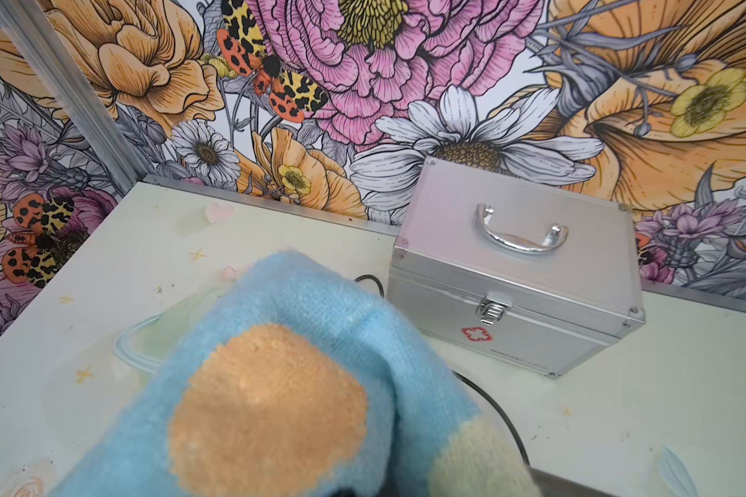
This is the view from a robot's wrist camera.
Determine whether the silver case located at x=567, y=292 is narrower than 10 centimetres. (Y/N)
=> N
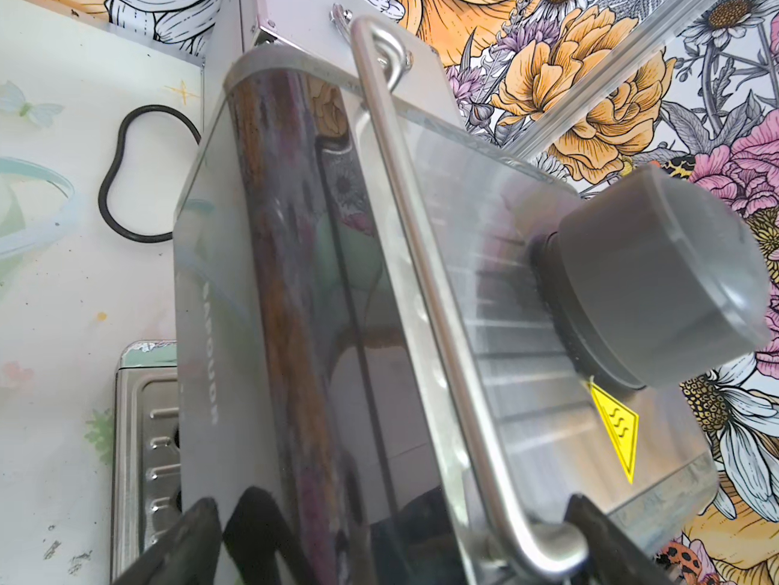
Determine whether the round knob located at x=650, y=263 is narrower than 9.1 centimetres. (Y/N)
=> Y
